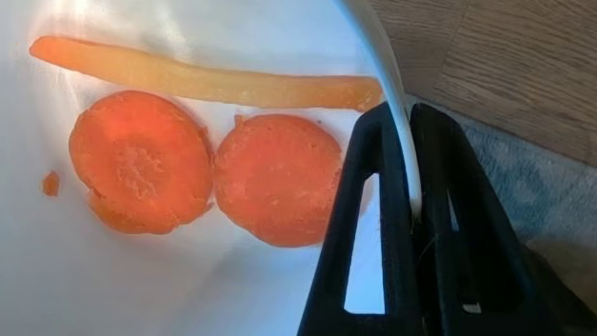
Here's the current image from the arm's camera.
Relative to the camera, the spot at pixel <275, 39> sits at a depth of 137 millimetres.
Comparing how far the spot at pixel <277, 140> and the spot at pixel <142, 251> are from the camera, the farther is the spot at pixel <142, 251>.
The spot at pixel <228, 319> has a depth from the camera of 154 millimetres.
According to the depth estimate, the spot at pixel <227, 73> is 140 millimetres from the camera.
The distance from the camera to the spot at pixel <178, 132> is 148 millimetres.
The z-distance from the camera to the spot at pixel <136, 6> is 142 millimetres.
